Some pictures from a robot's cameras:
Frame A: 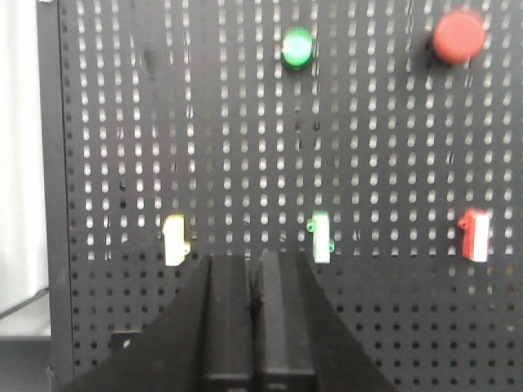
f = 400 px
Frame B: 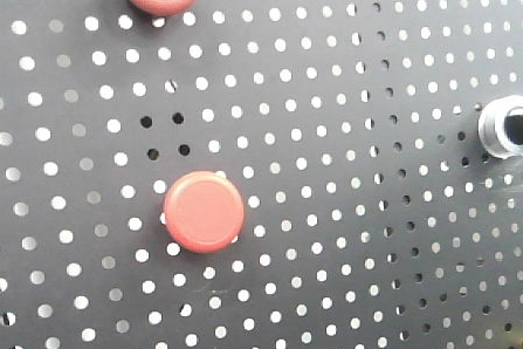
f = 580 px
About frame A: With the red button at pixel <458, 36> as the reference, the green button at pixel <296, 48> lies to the left in the picture.
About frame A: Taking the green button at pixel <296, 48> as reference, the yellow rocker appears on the left side in the photo.
